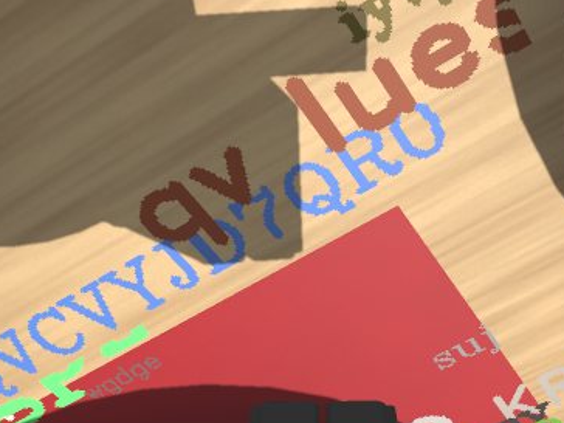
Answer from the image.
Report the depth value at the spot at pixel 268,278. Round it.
roughly 17 cm
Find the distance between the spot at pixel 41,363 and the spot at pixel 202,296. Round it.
roughly 4 cm
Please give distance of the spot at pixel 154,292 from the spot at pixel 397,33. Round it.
roughly 7 cm
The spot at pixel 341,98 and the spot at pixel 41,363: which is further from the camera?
the spot at pixel 41,363
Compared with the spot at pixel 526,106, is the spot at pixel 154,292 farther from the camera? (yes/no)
yes
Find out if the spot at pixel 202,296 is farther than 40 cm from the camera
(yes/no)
no
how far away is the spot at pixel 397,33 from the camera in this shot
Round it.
roughly 14 cm
